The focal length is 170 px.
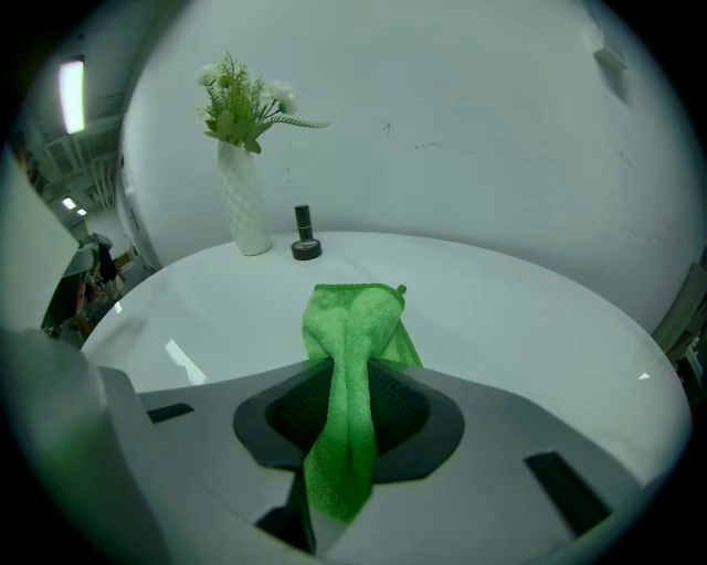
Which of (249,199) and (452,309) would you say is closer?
(452,309)

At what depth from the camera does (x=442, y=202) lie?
0.283 metres

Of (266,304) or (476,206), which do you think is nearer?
(266,304)

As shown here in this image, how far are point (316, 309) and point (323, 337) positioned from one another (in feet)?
0.078

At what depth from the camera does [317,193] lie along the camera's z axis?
1.176ft

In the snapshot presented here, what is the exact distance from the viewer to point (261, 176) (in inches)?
14.86

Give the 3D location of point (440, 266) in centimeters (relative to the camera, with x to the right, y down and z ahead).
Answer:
(12.9, -2.2, 23.3)

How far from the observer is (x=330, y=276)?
21.9 centimetres

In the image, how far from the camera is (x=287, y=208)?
40.3cm

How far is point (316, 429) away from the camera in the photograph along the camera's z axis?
0.253 feet

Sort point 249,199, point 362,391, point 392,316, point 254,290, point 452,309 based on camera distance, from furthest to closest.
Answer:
point 249,199 > point 254,290 > point 452,309 > point 392,316 > point 362,391

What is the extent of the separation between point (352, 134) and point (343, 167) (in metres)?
0.071

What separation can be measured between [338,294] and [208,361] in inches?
5.32

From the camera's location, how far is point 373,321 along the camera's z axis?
11.1 cm

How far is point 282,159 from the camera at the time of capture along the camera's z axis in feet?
1.107

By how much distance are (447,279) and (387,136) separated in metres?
0.282

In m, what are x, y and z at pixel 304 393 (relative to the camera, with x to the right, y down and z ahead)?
(-0.024, 0.054, 0.070)

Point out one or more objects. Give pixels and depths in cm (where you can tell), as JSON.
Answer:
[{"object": "green cloth", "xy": [351, 363], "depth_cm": 10.0}, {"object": "white round tabletop", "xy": [531, 321]}]
